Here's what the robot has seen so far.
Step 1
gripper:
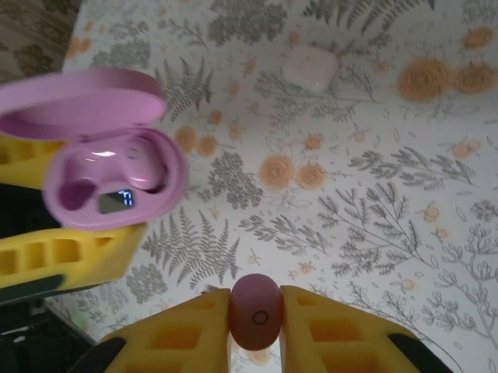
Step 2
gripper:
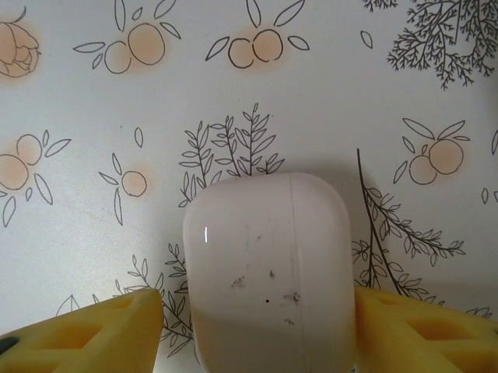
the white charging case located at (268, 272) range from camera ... 0.075 meters.
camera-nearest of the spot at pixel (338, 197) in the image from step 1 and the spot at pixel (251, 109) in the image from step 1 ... The spot at pixel (338, 197) in the image from step 1.
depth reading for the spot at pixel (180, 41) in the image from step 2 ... 0.092 meters.
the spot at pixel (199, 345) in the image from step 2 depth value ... 0.083 meters.
